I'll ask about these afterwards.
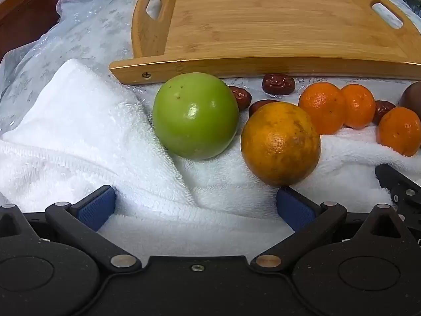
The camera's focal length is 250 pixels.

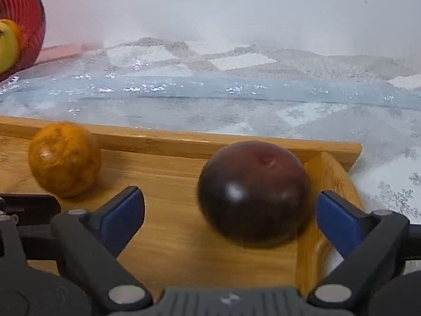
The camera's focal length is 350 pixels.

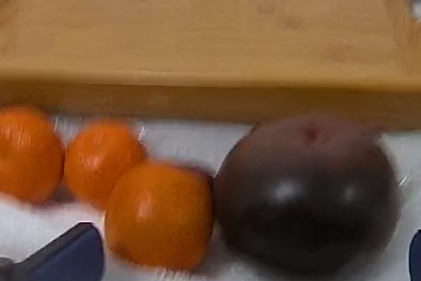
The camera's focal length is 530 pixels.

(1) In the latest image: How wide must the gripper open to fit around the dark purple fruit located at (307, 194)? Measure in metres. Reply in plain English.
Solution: For the dark purple fruit located at (307, 194), the width is 0.061 m.
